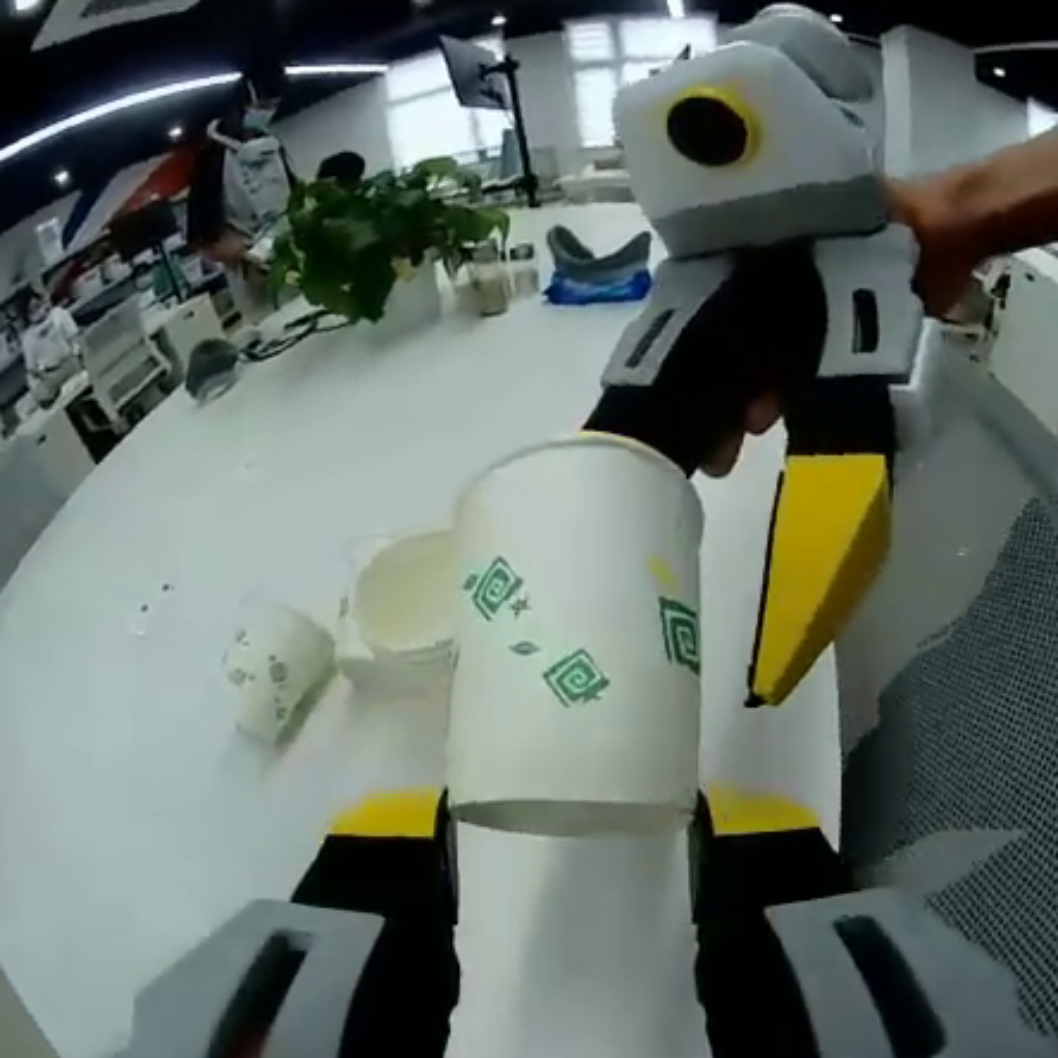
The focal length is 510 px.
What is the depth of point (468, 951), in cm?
19.4
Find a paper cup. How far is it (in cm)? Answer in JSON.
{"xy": [577, 685], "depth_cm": 8.9}
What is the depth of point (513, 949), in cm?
19.4
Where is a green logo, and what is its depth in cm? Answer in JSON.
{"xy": [682, 632], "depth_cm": 9.9}
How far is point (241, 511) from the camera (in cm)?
47.2
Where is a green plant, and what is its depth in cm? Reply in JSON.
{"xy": [365, 234], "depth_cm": 56.3}
